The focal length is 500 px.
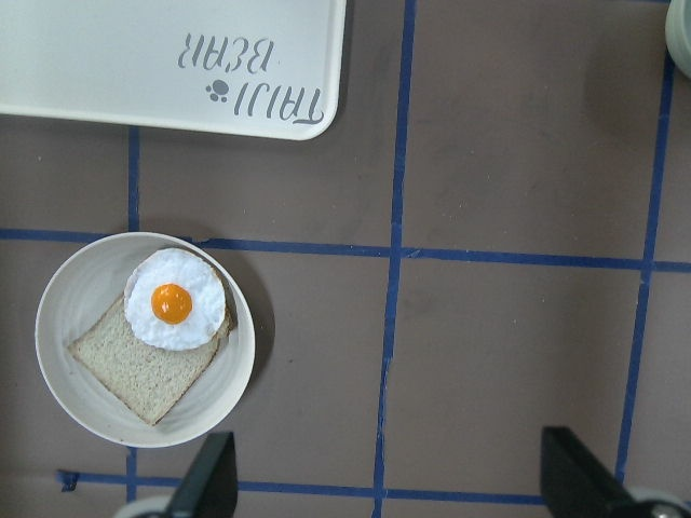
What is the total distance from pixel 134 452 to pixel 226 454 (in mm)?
421

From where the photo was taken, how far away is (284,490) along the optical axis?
49.4 centimetres

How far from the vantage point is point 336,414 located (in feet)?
1.590

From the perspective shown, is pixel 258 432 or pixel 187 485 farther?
pixel 258 432

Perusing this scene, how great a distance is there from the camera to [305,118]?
451 mm

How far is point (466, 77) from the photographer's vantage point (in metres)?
0.448

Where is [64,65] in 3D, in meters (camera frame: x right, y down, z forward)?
(-0.258, -0.171, 0.445)

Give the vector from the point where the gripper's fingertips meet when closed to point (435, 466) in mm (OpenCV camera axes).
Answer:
(71, 148, 331)

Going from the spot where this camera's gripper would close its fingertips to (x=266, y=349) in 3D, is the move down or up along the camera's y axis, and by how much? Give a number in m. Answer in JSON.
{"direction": "down", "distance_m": 0.029}

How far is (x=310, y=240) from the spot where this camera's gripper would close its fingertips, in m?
0.318

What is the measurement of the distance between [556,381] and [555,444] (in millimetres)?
380

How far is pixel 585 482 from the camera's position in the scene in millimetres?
118

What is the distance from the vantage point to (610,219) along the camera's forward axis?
46.3 centimetres

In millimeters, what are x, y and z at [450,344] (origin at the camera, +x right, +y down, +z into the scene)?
(94, 85, 477)

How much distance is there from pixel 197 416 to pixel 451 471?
0.829 ft

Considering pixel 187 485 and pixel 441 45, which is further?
pixel 441 45

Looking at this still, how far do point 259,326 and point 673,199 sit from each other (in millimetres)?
404

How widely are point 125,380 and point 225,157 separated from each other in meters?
0.225

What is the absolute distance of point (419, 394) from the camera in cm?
48.2

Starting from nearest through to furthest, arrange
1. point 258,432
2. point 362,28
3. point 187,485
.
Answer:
point 187,485
point 362,28
point 258,432

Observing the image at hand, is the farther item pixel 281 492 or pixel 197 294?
pixel 281 492

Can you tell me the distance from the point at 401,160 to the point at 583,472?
365 mm

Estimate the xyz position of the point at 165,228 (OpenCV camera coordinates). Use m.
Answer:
(-0.173, -0.025, 0.464)

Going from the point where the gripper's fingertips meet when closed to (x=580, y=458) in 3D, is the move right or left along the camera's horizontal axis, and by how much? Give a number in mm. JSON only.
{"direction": "right", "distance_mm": 47}

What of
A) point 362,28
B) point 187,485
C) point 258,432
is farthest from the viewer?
point 258,432

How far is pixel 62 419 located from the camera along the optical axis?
485 millimetres

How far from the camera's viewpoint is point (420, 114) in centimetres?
45.2
